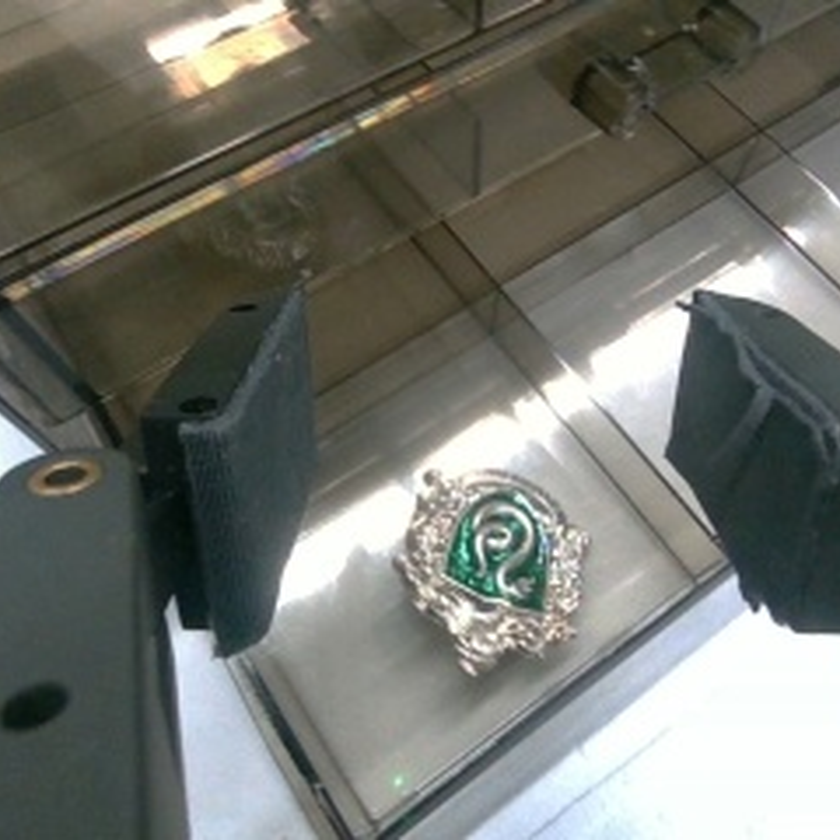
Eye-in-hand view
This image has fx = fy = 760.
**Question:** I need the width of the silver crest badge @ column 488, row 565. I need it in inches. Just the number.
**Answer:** 1.3

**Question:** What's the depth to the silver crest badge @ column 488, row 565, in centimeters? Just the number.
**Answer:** 14.1

